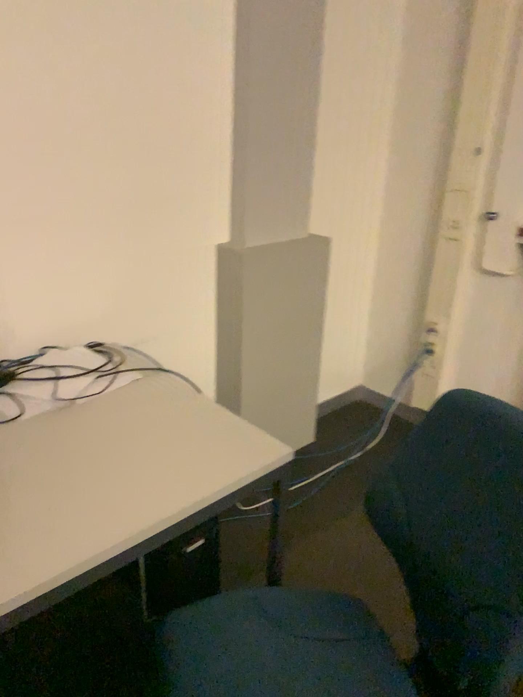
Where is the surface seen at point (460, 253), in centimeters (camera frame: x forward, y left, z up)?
(245, -85, 37)

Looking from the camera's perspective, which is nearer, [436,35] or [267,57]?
[267,57]

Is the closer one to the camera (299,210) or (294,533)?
(294,533)

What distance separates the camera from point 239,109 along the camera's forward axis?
1962 millimetres

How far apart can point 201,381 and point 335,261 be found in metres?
0.91

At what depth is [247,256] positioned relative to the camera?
2096 millimetres

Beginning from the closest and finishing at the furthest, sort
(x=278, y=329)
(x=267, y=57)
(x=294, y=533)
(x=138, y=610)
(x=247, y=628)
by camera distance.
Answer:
(x=247, y=628) < (x=138, y=610) < (x=267, y=57) < (x=294, y=533) < (x=278, y=329)

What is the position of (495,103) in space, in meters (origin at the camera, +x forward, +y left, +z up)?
(2.24, -0.91, 0.92)

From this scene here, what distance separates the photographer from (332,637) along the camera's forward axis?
1094mm

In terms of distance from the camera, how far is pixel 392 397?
2.76 metres

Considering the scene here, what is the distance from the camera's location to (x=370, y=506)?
1118 mm

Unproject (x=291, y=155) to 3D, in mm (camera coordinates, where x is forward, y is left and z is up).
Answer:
(2217, -119, 712)

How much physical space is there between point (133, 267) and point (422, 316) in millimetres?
1358

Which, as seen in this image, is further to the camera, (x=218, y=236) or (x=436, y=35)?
(x=436, y=35)

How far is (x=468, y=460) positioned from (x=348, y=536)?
1208mm

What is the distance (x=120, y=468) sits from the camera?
122 centimetres

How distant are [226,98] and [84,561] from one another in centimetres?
158

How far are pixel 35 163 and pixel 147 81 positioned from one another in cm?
44

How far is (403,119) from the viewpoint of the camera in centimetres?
254

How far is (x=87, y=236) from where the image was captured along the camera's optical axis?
5.89 feet

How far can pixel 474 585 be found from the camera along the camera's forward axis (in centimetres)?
89

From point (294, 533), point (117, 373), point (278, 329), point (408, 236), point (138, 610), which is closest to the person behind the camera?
point (117, 373)

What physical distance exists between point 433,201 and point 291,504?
55.0 inches
